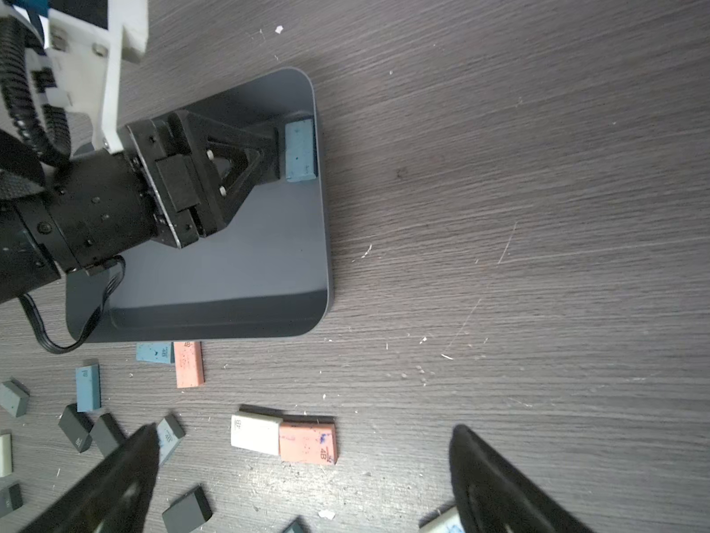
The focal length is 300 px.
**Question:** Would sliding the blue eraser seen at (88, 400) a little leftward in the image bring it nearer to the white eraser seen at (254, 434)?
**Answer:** no

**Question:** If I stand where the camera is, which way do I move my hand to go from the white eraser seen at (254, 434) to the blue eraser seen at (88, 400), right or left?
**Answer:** left

